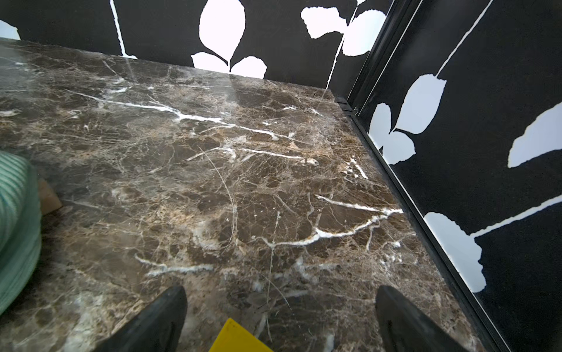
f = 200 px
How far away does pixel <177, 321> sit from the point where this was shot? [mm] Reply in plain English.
Pixel <177, 321> is at a depth of 87mm.

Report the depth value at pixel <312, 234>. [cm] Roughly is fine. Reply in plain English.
The z-distance from the camera to pixel <312, 234> is 20cm.

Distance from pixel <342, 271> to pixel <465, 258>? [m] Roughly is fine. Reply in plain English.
The distance separating pixel <465, 258> and pixel <342, 271> is roughly 0.21m.

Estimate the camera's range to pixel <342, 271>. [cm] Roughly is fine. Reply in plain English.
Pixel <342, 271> is at a depth of 18cm.

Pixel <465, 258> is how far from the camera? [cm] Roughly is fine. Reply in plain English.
Relative to the camera, pixel <465, 258> sits at a depth of 27cm.

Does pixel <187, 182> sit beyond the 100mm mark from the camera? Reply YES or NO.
YES.

